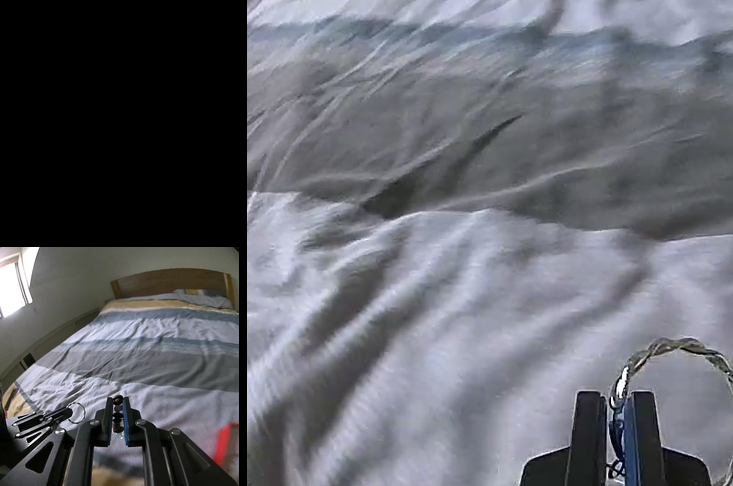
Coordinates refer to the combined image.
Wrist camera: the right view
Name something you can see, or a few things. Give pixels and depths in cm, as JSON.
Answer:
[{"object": "striped bedcover", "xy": [420, 281], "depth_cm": 24.6}]

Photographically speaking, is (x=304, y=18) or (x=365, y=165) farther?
(x=304, y=18)

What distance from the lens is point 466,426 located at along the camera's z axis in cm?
19.3

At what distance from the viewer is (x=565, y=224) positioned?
272mm

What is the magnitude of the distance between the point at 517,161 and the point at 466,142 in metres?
0.036

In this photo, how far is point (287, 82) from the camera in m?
0.395

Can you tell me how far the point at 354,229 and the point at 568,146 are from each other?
13.2 cm

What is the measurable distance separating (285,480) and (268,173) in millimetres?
186

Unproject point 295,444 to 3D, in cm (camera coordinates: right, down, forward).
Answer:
(-7.4, 7.1, 18.7)

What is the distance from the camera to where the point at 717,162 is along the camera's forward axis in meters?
0.308

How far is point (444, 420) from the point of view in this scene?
19.5cm

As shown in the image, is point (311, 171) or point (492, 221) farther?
point (311, 171)

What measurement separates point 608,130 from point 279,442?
0.254 metres

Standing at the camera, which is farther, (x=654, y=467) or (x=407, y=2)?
(x=407, y=2)

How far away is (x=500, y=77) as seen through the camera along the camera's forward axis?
0.393 metres

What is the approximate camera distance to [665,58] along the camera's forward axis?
0.423m

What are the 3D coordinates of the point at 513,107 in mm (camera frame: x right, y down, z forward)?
(13, -88, 359)

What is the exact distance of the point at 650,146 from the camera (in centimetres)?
32.1
